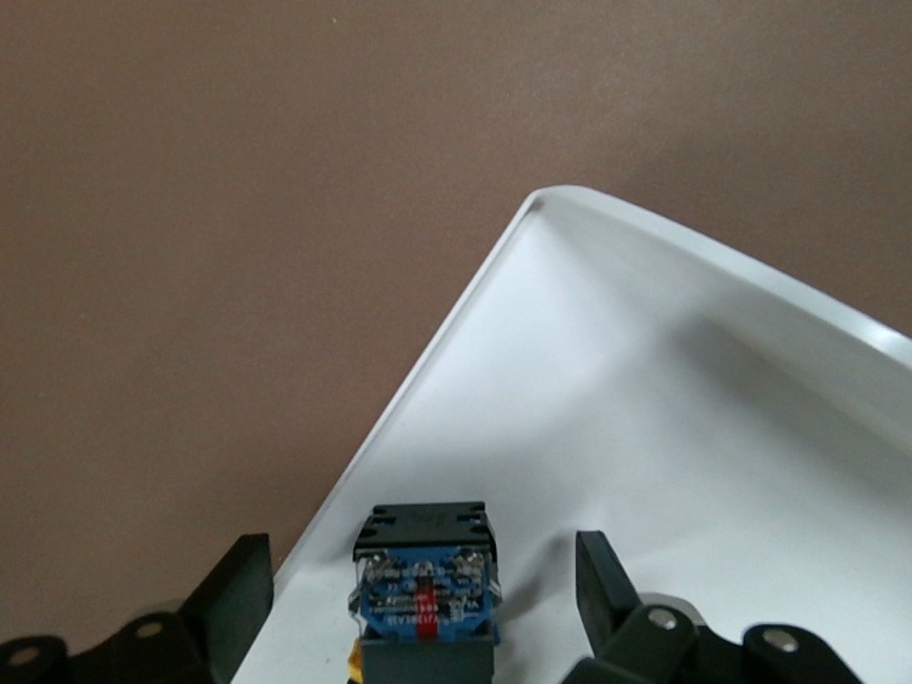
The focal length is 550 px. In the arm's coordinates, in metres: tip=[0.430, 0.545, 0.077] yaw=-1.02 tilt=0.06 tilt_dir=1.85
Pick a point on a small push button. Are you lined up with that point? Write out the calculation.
Small push button: pixel (423, 576)
Going straight down, the gripper lands at: (422, 545)
Error right in the image ≈ 0.004 m
Error up in the image ≈ 0.006 m (as if seen from straight overhead; perspective puts the point's pixel below the landing spot)
Image right, in the arm's axes = (cos(yaw), sin(yaw)) = (cos(-1.02), sin(-1.02)) = (0.523, -0.852)
Image up, in the arm's axes = (-sin(yaw), cos(yaw)) = (0.852, 0.523)
Move = error right × image right + error up × image up = 0.004 × (0.523, -0.852) + 0.006 × (0.852, 0.523) = (0.007, 0.000) m
Goal = tip + move = (0.430, 0.545) + (0.007, 0.000) = (0.437, 0.545) m
Distance to move = √(0.007² + 0.000²) = 0.007 m
Lined up (within 0.02 m)? 0.007 < 0.02, so yes
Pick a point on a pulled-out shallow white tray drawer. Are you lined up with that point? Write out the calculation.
Pulled-out shallow white tray drawer: pixel (684, 428)
Going straight down, the gripper lands at: (422, 545)
Error right in the image ≈ 0.076 m
Error up in the image ≈ 0.036 m
Image right, in the arm's axes = (cos(yaw), sin(yaw)) = (cos(-1.02), sin(-1.02)) = (0.523, -0.852)
Image up, in the arm's axes = (-sin(yaw), cos(yaw)) = (0.852, 0.523)
Move = error right × image right + error up × image up = 0.076 × (0.523, -0.852) + 0.036 × (0.852, 0.523) = (0.070, -0.046) m
Goal = tip + move = (0.430, 0.545) + (0.070, -0.046) = (0.500, 0.499) m
Distance to move = √(0.070² + (-0.046)²) = 0.084 m
Lined up (within 0.02 m)? 0.084 ≥ 0.02, so no
